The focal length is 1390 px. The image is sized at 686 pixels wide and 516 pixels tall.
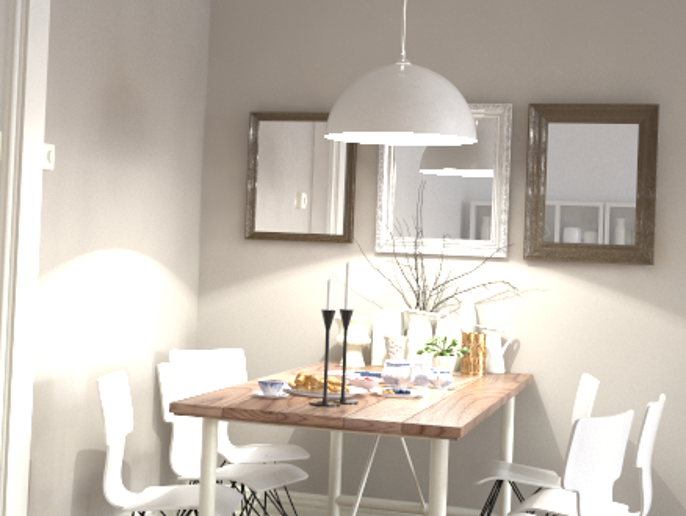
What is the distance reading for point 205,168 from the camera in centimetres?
615

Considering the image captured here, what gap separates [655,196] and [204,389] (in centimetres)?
195

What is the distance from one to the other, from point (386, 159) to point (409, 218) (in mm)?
270

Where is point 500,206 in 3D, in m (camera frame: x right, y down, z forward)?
(0.64, -0.21, 5.84)

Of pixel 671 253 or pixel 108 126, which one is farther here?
pixel 671 253

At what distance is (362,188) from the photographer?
5.99 meters

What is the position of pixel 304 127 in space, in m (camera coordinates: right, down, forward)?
(-0.17, -0.56, 6.04)

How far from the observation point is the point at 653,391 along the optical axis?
5728 millimetres

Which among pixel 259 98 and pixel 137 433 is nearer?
pixel 137 433

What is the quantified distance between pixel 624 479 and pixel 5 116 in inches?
118

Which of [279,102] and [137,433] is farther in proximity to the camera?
[279,102]

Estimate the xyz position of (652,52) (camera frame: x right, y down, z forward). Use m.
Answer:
(1.23, -0.82, 5.73)

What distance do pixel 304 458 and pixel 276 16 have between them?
75.7 inches

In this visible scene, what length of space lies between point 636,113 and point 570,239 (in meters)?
0.56

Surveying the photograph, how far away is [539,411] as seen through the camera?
5.82 metres

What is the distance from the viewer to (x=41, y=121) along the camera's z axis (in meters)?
4.17

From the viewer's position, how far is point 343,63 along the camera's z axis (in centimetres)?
601

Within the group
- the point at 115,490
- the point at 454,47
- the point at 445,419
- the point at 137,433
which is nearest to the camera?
the point at 445,419

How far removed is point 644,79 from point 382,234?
1.22 m

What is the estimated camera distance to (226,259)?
613cm

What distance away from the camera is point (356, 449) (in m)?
6.00

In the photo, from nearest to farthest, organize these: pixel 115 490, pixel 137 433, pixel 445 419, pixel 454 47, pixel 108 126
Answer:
1. pixel 445 419
2. pixel 115 490
3. pixel 108 126
4. pixel 137 433
5. pixel 454 47

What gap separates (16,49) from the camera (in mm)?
4042
